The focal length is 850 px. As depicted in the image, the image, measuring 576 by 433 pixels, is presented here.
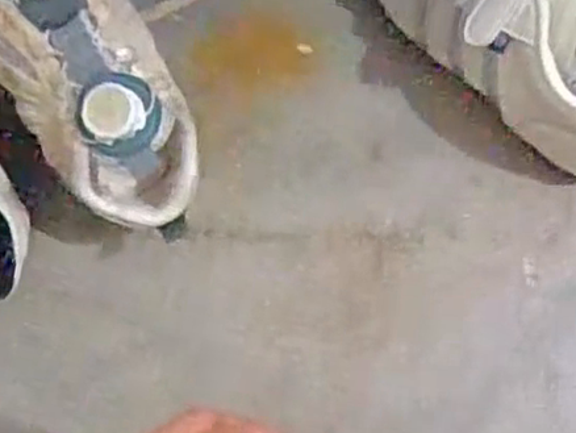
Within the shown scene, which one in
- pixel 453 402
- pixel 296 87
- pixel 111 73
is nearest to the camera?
pixel 111 73

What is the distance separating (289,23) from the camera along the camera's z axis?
0.595 meters

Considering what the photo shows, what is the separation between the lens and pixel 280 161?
21.82 inches

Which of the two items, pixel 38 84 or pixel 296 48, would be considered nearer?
pixel 38 84

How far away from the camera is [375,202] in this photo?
1.787 ft

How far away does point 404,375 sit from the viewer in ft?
1.710

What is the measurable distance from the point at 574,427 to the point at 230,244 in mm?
240

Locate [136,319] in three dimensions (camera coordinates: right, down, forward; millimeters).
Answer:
(-95, 65, 538)

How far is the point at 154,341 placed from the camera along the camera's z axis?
21.09 inches

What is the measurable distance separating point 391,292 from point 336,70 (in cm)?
15.7

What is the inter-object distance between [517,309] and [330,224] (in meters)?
0.129

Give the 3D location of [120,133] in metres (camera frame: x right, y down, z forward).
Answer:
(-0.081, -0.040, 0.425)

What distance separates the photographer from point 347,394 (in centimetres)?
51.7

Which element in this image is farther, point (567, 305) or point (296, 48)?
point (296, 48)

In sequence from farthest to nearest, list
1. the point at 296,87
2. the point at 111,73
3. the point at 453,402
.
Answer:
the point at 296,87, the point at 453,402, the point at 111,73

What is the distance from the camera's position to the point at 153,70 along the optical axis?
436 mm

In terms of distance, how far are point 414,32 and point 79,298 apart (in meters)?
0.269

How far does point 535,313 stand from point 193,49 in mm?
283

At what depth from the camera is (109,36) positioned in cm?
43.6

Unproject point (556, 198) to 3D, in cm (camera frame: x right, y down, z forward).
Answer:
(17.1, -1.2, 53.5)

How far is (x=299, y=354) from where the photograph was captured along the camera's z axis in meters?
0.523

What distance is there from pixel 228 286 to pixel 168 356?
0.188 feet
